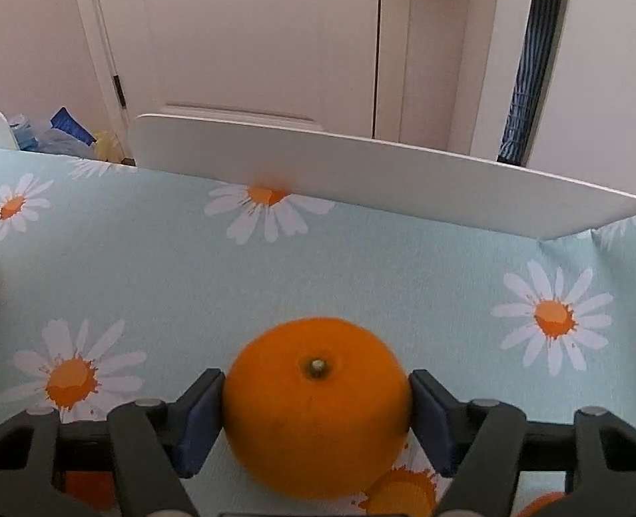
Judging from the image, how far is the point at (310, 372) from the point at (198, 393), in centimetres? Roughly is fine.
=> 3 centimetres
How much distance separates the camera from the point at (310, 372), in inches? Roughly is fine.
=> 5 inches
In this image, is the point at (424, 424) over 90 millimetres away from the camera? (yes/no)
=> Yes
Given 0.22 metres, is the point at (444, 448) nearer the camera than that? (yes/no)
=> Yes
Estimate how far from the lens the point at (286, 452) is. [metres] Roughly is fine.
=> 0.12 metres
